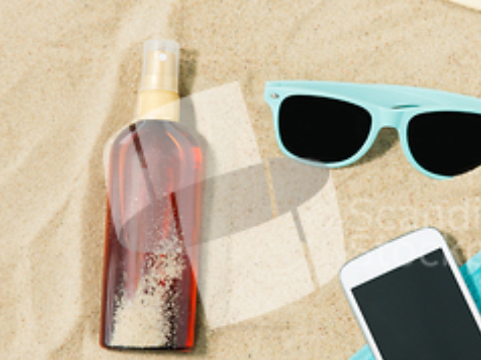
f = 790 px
Query: Tell me the distance from the viewpoint to the teal sunglasses.
Result: 462 mm
Query: please estimate depth for the sunglasses frame
Result: 461 mm
Query: Give me the depth of the sunglasses dark lens at pixel x=322, y=128.
Result: 466 mm
